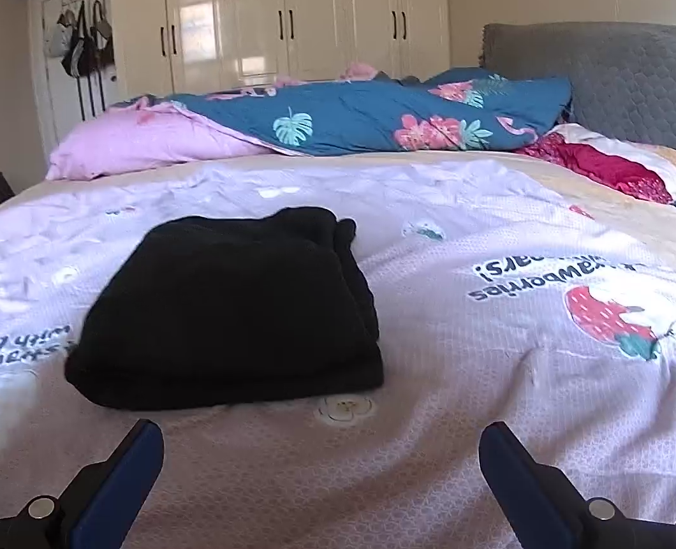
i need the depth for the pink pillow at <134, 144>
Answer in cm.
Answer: 108.2 centimeters from the camera.
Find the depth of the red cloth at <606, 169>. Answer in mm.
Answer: 832 millimeters.
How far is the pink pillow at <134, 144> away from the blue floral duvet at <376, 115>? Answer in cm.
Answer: I'd say 75.1 centimeters.
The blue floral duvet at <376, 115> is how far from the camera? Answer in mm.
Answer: 1002 millimeters, roughly.
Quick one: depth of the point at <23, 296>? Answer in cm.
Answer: 36.5 centimeters.
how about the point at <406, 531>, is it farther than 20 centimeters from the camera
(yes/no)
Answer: no
